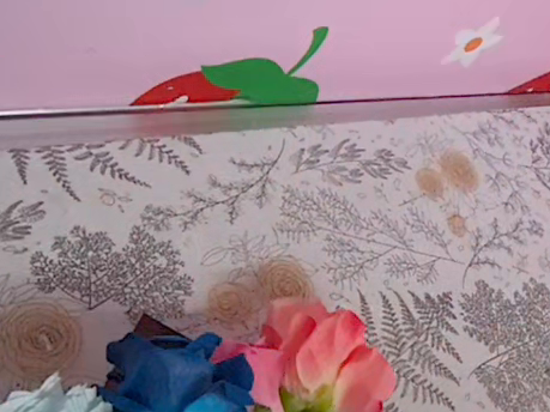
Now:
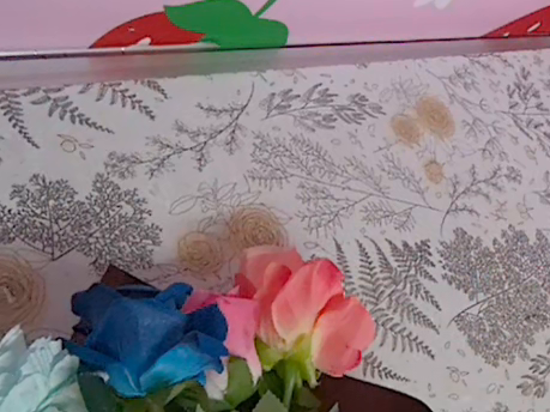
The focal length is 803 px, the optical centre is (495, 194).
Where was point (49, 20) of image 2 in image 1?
[94, 80]
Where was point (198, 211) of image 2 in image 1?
[228, 263]
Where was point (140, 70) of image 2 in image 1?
[177, 126]
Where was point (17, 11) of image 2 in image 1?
[64, 72]
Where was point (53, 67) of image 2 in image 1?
[96, 124]
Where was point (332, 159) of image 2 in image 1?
[358, 213]
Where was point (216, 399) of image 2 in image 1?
out of view
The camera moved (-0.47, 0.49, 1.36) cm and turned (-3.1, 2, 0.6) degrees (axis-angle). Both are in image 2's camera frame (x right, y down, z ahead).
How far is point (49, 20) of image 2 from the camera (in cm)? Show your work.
Same point in image 1: (94, 80)
Lens distortion: small, but non-square pixels can throw off triangulation
Depth by eye ≈ 46.9 cm
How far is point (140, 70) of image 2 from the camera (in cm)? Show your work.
Same point in image 1: (177, 126)
Lens distortion: small, but non-square pixels can throw off triangulation
Depth by eye ≈ 50.6 cm
